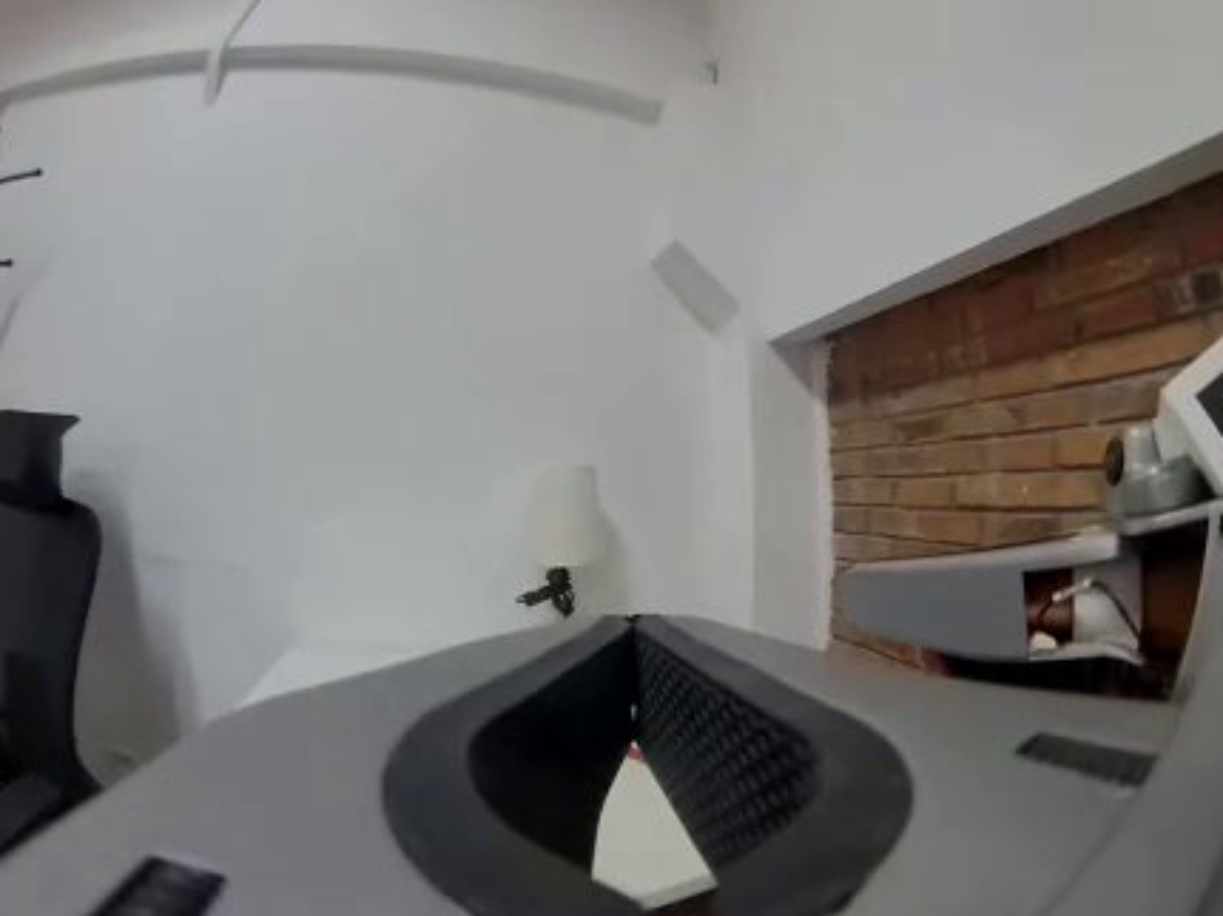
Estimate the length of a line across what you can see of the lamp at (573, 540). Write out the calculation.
Physical size ≈ 15.0 cm
Edges: (523, 537), (605, 543)
Apparent size = √((605 − 523)² + (543 − 537)²) = 82 px
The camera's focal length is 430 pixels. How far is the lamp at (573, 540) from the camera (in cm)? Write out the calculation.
Depth = focal length × physical size / apparent size = 430 × 15.0 / 82 = 78.7 cm
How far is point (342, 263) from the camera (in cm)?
83.0
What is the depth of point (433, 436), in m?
0.839
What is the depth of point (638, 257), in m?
1.090
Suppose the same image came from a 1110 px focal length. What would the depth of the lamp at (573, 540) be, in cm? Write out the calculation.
Depth = focal length × physical size / apparent size = 1110 × 15.0 / 82 = 203.0 cm
